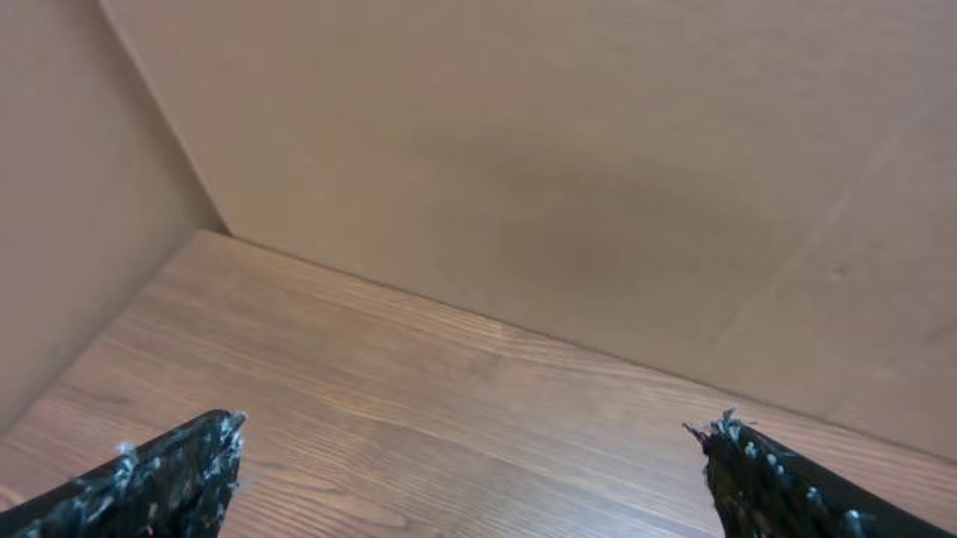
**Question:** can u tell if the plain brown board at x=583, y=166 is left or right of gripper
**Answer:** Right

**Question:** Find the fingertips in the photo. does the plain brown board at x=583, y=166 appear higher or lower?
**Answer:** Higher

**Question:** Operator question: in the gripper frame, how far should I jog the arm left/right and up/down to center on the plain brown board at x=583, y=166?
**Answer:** 8.7 cm to the right, 3.0 cm down

